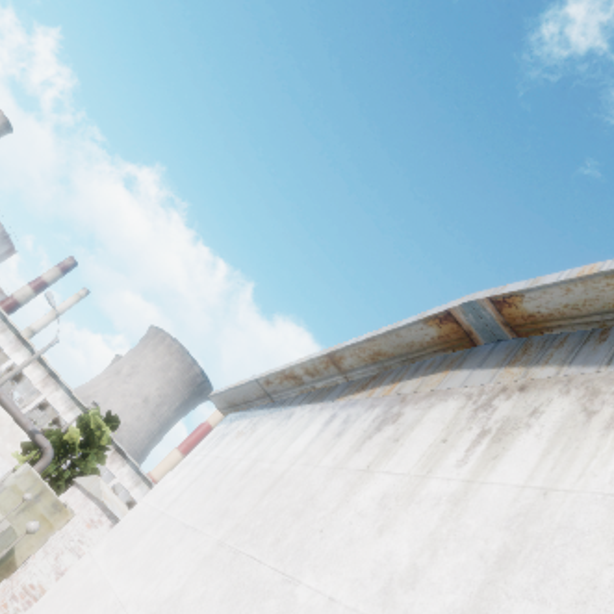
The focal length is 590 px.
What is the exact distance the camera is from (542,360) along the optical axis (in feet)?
19.7

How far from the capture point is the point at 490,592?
155 inches

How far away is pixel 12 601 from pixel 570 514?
20980mm

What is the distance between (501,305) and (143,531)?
24.9ft

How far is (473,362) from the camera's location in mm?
7082

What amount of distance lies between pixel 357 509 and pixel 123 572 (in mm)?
5280

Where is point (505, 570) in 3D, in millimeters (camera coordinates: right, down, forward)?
(1308, 1731, 4020)

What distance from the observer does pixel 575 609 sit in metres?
3.42

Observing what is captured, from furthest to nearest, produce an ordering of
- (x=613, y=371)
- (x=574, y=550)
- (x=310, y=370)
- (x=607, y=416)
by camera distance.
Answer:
1. (x=310, y=370)
2. (x=613, y=371)
3. (x=607, y=416)
4. (x=574, y=550)

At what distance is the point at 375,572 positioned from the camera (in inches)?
196

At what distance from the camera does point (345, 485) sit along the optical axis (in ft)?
21.9

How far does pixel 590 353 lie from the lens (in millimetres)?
5517

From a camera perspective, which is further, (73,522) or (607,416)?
(73,522)

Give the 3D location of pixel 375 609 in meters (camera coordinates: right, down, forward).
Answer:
(0.51, 2.27, 4.58)

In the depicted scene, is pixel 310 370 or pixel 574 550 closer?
pixel 574 550

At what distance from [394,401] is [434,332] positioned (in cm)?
103

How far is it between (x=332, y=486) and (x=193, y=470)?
570 centimetres

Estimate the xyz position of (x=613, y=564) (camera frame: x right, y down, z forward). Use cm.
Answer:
(175, 147, 350)

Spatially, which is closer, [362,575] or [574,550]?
[574,550]

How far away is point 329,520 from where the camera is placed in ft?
20.5

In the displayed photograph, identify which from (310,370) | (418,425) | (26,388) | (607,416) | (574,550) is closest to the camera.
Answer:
(574,550)

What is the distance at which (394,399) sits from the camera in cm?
781

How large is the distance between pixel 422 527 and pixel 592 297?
2.62 meters
